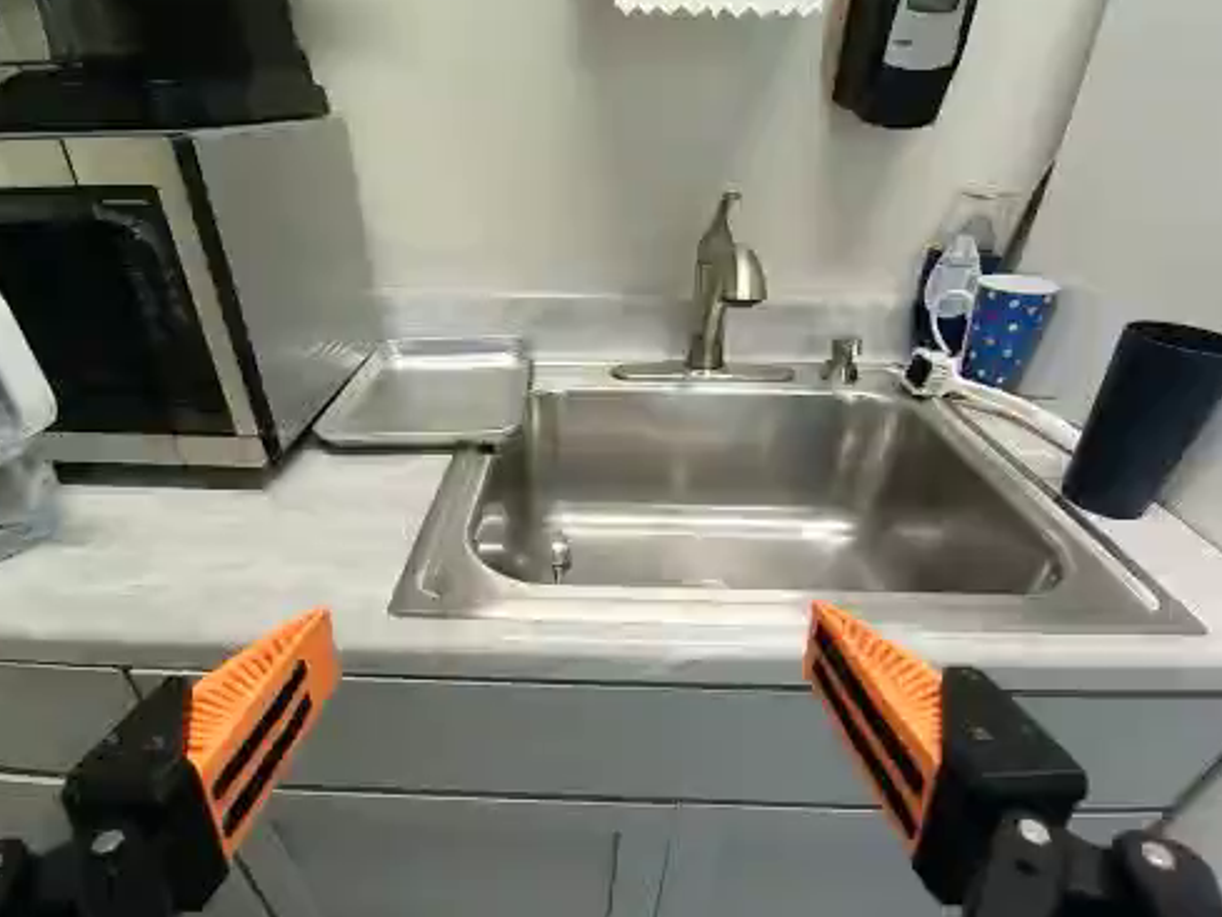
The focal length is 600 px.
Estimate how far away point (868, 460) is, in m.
0.831
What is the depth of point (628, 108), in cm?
78.5
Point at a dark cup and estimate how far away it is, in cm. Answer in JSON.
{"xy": [1173, 371], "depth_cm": 48.5}
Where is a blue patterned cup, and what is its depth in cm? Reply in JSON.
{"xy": [1010, 311], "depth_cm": 72.9}
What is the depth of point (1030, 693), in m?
0.455
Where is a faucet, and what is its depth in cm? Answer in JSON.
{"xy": [728, 278], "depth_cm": 60.7}
